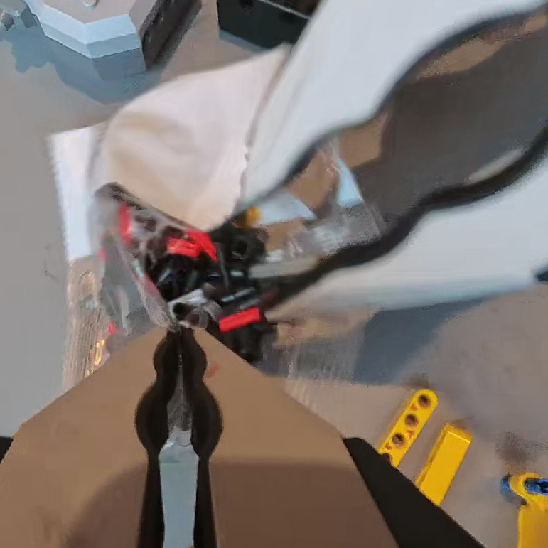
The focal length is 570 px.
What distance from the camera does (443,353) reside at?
21.5 cm

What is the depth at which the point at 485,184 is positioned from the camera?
138 millimetres

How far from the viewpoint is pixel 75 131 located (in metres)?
0.217

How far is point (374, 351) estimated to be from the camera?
213 mm

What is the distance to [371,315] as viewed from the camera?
21.2cm
